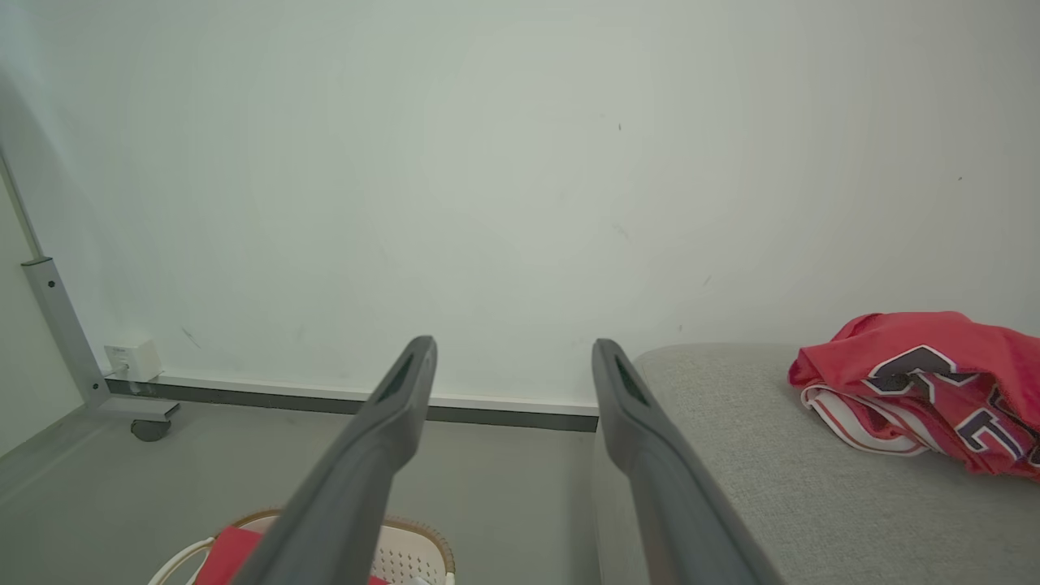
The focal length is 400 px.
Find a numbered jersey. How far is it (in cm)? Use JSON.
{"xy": [927, 383], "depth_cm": 25.6}
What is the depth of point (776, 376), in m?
0.400
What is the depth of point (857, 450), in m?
0.298
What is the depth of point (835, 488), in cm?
27.3
